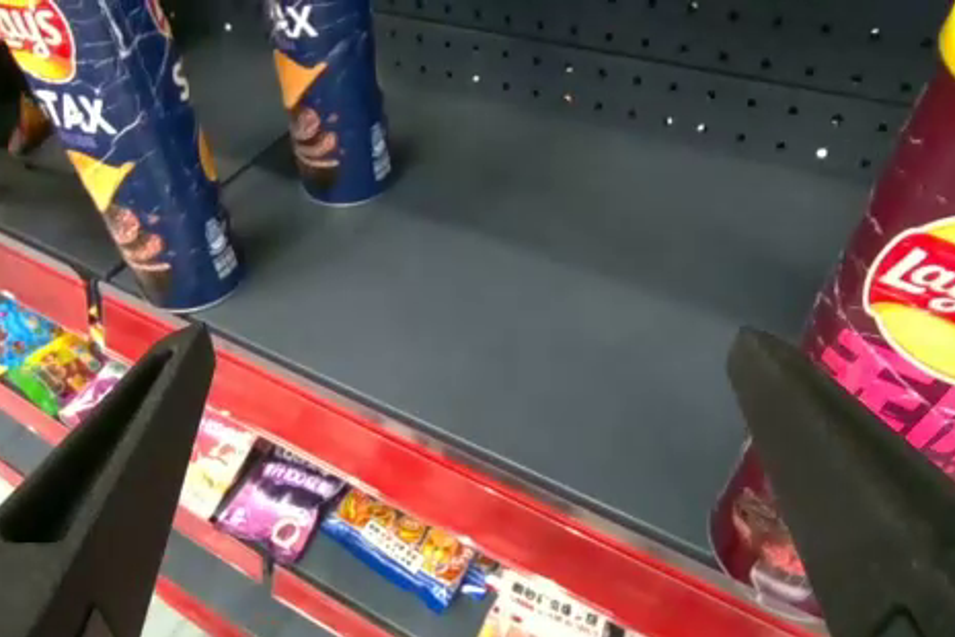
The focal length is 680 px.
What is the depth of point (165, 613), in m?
1.176
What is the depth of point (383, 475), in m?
0.339
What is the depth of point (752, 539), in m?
0.229
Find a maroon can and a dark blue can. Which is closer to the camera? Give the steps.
Maroon can: at (941, 327), depth ≈ 15.0 cm
Dark blue can: at (93, 48), depth ≈ 26.8 cm
Compare the depths: 15.0 < 26.8
Closer: maroon can
